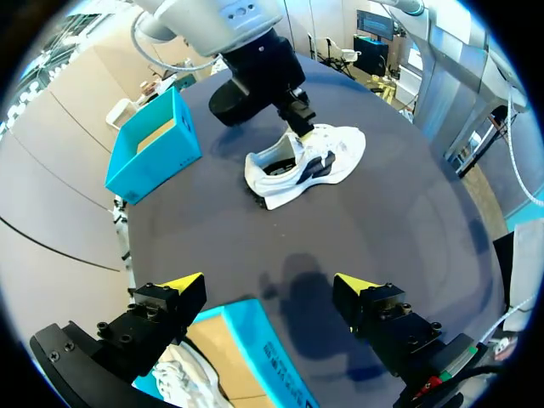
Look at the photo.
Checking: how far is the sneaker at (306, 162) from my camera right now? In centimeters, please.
31.0

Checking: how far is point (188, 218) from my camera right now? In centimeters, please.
41.6

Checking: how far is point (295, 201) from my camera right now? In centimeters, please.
37.7

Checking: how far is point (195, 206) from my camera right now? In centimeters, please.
42.4

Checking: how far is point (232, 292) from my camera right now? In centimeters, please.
32.6

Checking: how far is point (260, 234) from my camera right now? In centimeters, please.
36.3

